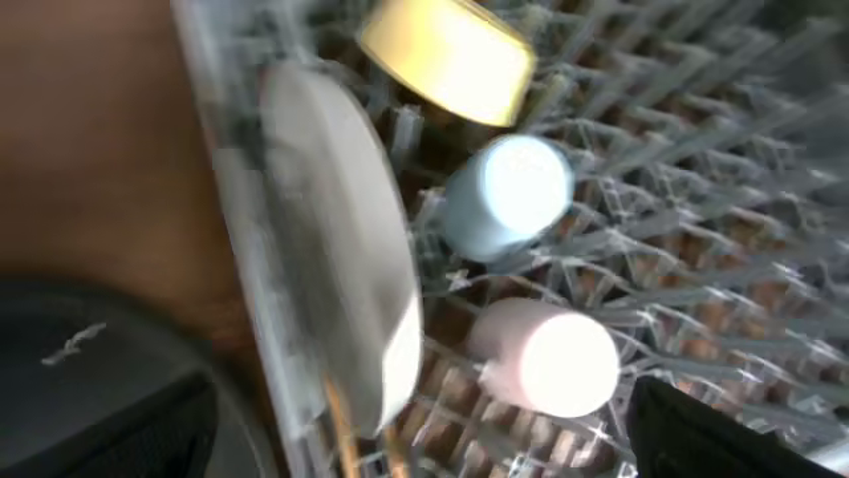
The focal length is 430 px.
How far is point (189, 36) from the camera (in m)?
0.25
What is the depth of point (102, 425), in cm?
6.7
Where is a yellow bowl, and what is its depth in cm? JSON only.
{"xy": [451, 60], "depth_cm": 25.1}
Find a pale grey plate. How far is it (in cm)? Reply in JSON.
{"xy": [348, 252], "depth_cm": 15.8}
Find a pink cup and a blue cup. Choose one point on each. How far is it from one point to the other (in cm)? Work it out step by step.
Pink cup: at (551, 359), depth ≈ 23.4 cm
Blue cup: at (511, 193), depth ≈ 24.5 cm
Difference in the image plane ≈ 9.3 cm
Depth difference = 24.5 − 23.4 = 1.1 cm
Distance = √(difference in the image plane² + depth difference²) = √(9.3² + 1.1²) = 9.4 cm
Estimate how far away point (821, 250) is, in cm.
33.3
